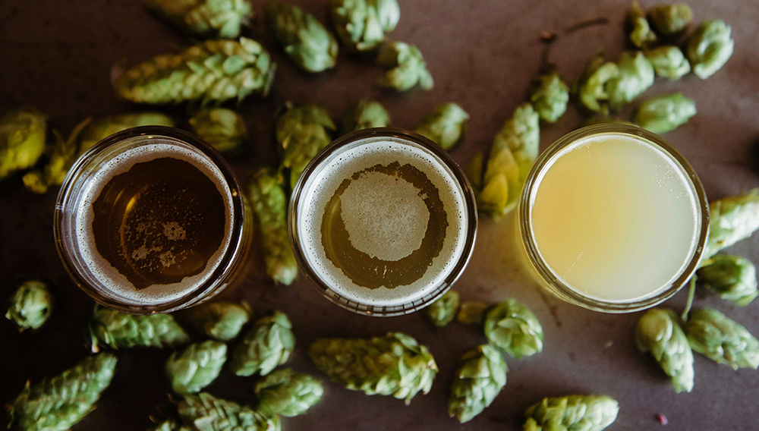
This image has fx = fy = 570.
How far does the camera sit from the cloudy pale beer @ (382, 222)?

Somewhere near 0.199 m.

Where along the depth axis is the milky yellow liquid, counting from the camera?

It's about 0.200 m away.

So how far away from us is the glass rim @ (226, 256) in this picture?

About 0.190 m.

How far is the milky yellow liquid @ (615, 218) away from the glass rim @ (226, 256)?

Approximately 0.135 m.

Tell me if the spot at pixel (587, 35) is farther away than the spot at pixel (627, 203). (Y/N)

Y

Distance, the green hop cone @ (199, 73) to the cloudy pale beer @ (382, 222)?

Looks like 0.090 m.

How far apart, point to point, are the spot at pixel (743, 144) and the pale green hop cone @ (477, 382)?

Around 0.148 m.

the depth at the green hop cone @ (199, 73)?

It's 0.215 m away.

